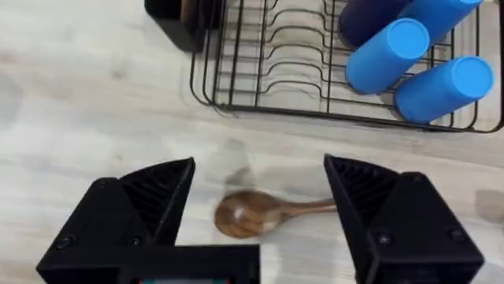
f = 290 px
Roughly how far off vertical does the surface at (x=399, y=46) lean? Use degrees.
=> 89
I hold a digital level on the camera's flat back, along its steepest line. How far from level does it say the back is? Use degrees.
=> 7
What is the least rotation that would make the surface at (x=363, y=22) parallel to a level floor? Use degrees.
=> 84
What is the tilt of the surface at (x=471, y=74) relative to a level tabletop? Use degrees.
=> 1
